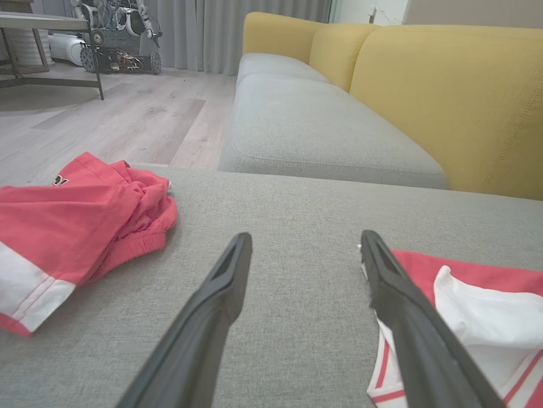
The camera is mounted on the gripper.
* **the spot at pixel 172,60 depth estimate:** 3.44 metres.
* **more distant of the spot at pixel 110,186 / the wooden floor at 84,124:** The wooden floor at 84,124.
* **the spot at pixel 512,158/the spot at pixel 85,69 farther from lens:** The spot at pixel 85,69.
* **depth reading for the spot at pixel 493,346:** 0.18 metres.
* **nearer item, the spot at pixel 180,96 vs the spot at pixel 223,120:** The spot at pixel 223,120.
* **distance the spot at pixel 110,186 to the wooden floor at 84,124:** 1.65 metres.
